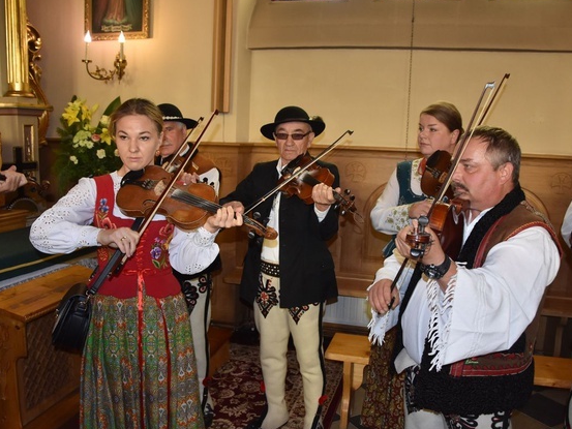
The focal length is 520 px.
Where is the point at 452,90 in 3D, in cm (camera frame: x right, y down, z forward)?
(126, -94, 397)

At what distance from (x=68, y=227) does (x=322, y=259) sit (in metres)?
1.19

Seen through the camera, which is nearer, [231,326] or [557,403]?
[557,403]

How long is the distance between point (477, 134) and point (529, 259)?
406 millimetres

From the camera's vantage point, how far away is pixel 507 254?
4.48ft

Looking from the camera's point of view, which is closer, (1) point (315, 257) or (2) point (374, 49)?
(1) point (315, 257)

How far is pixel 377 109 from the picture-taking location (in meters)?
4.12

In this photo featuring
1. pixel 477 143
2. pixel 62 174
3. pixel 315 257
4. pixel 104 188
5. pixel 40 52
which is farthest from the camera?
pixel 40 52

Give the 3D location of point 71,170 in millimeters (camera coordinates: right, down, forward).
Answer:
(-1523, -316, 3724)

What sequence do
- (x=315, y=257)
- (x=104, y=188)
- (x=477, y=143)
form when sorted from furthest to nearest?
(x=315, y=257), (x=104, y=188), (x=477, y=143)

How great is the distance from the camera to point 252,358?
371 centimetres

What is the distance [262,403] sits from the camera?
305 centimetres

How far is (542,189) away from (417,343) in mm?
2638

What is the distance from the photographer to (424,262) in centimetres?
131

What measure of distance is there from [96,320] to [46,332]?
1.01 meters

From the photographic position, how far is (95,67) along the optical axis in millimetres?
4400

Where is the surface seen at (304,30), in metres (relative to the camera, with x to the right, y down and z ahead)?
(0.15, -1.45, 4.12)

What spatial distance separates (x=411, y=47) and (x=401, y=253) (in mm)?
2979

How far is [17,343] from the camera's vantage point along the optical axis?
7.41 ft

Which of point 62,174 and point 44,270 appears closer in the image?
point 44,270

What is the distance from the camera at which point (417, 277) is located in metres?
1.72

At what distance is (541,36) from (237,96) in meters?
2.25

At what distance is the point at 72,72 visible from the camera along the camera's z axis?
446 centimetres
